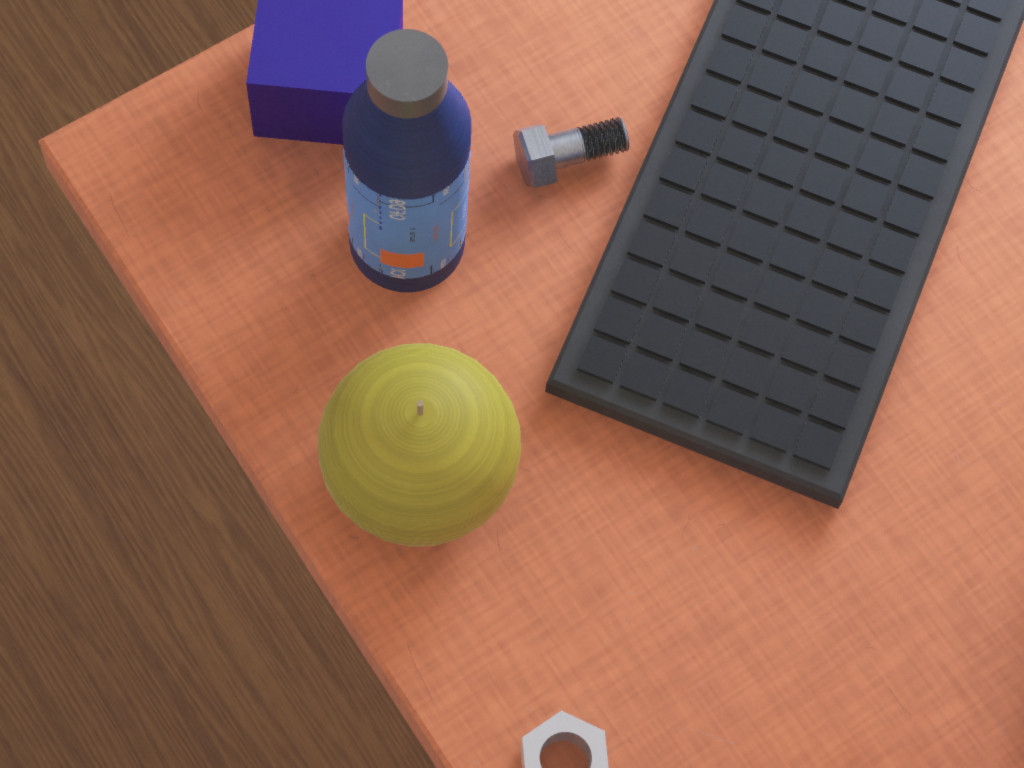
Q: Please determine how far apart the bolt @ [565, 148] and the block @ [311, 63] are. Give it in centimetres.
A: 11.3
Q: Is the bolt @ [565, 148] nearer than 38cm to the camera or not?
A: Nope
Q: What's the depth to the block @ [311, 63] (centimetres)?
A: 92.9
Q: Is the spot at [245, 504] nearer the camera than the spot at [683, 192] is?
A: Nope
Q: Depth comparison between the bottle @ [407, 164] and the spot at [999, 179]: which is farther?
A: spot at [999, 179]
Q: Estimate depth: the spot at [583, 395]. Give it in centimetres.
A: 91.9
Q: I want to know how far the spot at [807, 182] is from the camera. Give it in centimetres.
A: 95.3
